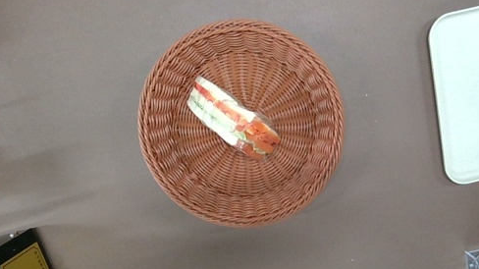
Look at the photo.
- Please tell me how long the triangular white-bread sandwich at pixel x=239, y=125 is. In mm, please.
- Approximately 147 mm.
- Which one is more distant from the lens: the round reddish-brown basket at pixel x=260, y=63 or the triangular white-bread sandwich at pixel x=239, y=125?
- The round reddish-brown basket, by depth.
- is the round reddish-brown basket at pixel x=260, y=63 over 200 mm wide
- yep
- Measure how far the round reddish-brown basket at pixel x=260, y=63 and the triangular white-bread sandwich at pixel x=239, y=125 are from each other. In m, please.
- Close to 0.139 m.
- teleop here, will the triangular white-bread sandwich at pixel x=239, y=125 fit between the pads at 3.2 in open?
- yep
